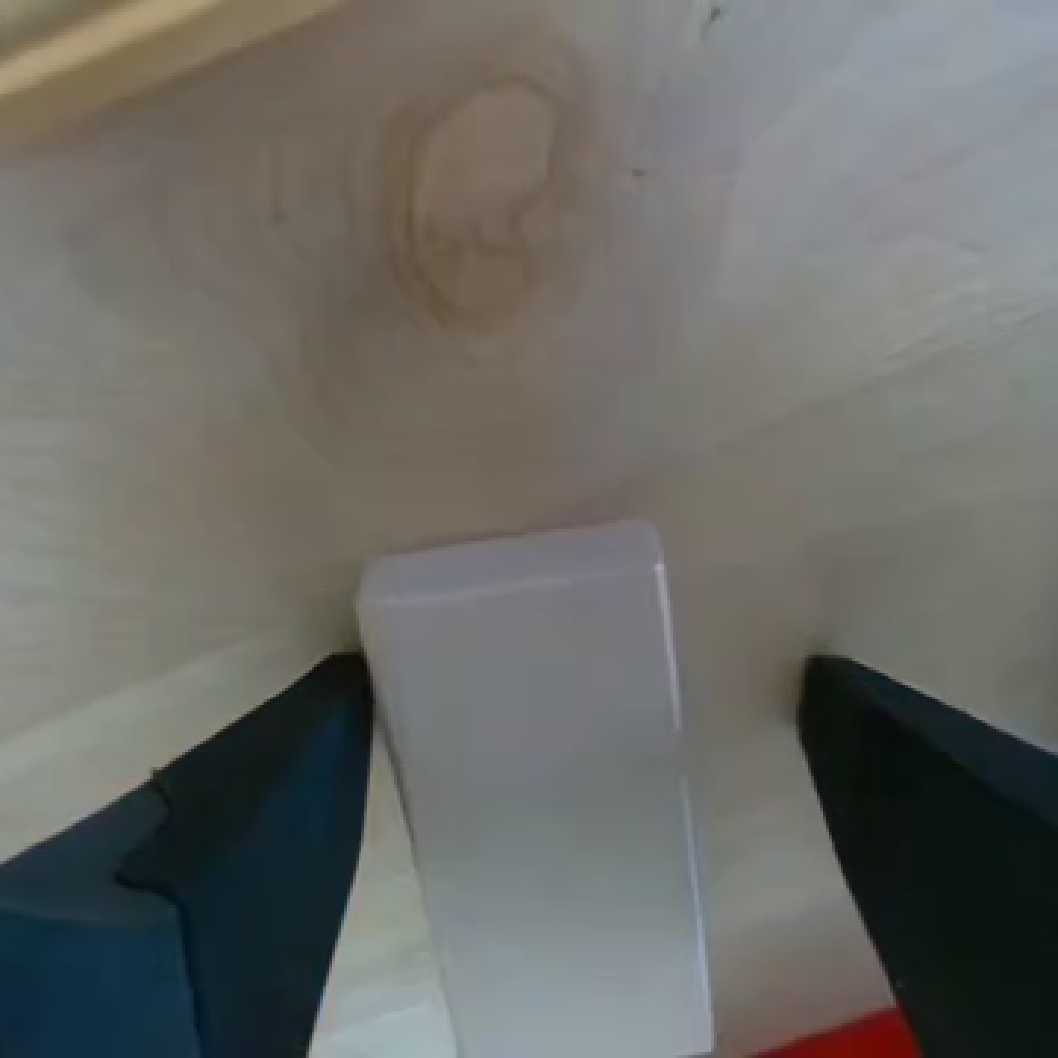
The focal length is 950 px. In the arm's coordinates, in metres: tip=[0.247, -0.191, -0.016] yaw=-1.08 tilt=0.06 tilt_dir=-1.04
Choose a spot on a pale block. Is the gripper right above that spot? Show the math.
Pale block: at (530, 771)
Where the gripper would land: (573, 703)
Offset right in the image ~ -0.006 m
Offset up in the image ~ -0.001 m
Image right, in the arm's axes = (cos(yaw), sin(yaw)) = (cos(-1.08), sin(-1.08)) = (0.471, -0.882)
Image up, in the arm's axes = (-sin(yaw), cos(yaw)) = (0.882, 0.471)
Move = offset right * image right + offset up * image up = -0.006 * (0.471, -0.882) + (-0.001) * (0.882, 0.471) = (-0.004, 0.005) m
New position = tip + move = (0.247, -0.191) + (-0.004, 0.005) = (0.243, -0.186) m
Length of the move = sqrt((-0.004)**2 + 0.005**2) = 0.006 m
Lined up (within 0.02 m)? 0.006 < 0.02, so yes
